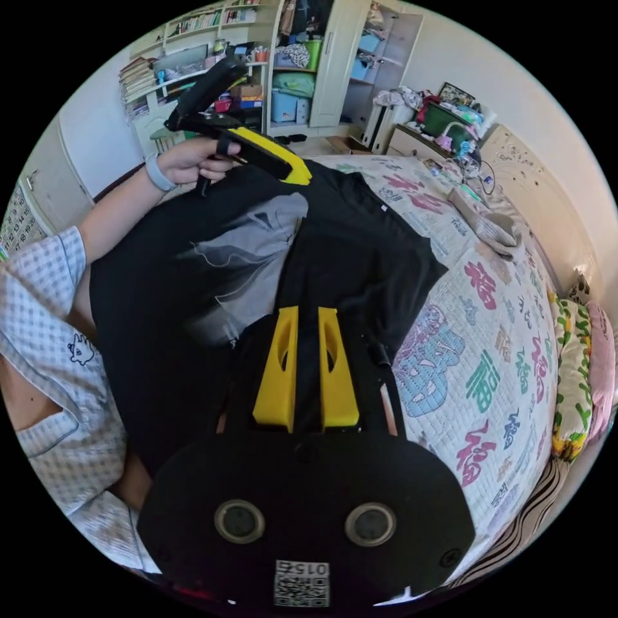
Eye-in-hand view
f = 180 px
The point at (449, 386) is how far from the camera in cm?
around 20.0 cm
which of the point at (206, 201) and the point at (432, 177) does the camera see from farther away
the point at (432, 177)
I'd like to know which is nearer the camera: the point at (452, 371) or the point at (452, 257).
the point at (452, 371)
